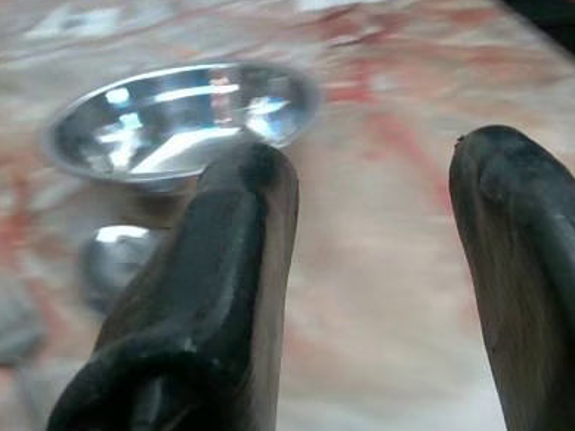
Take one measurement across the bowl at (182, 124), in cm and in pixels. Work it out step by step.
Actual span ≈ 15.1 cm
Edge pixels: (61, 165), (308, 82)
Apparent span = √((308 - 61)² + (165 - 82)²) = 261 px
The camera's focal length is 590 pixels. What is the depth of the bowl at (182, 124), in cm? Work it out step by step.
Depth = focal length · actual span / apparent span = 590 · 15.1 / 261 = 34.1 cm
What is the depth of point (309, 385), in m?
0.229
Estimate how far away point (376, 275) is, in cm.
28.6
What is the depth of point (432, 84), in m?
0.495
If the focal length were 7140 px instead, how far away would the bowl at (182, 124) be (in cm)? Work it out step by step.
Depth = focal length · actual span / apparent span = 7140 · 15.1 / 261 = 413.1 cm
